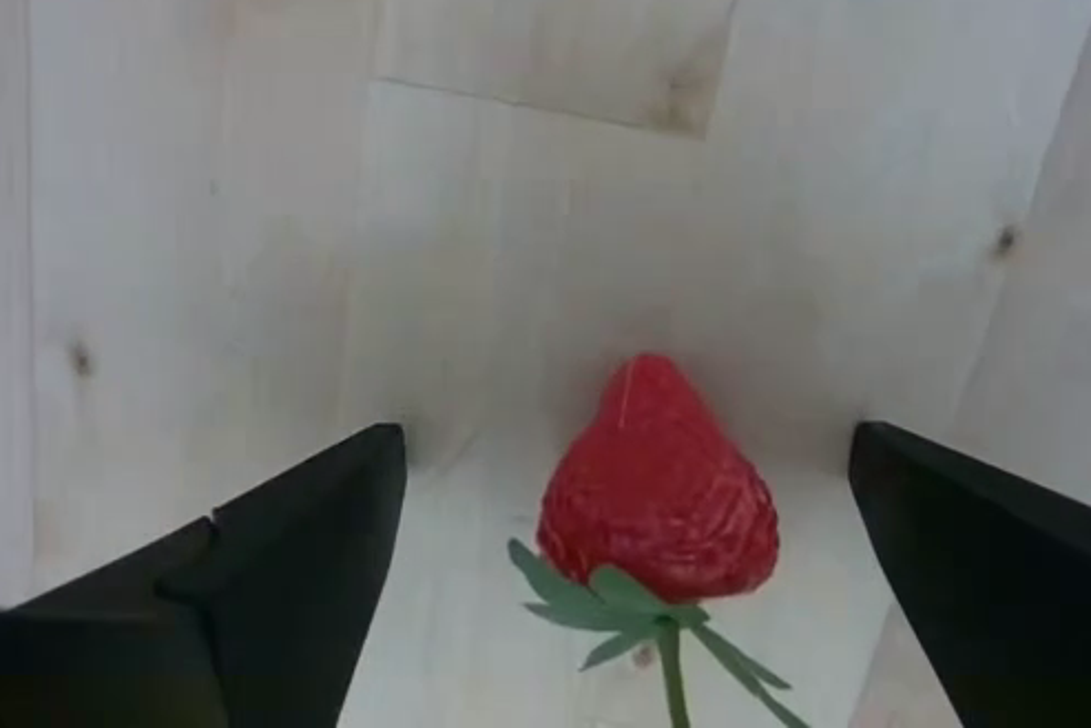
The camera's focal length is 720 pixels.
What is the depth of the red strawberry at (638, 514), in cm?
8.9
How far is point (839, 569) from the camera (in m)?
0.114
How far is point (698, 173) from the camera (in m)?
0.099
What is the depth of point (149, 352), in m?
0.109
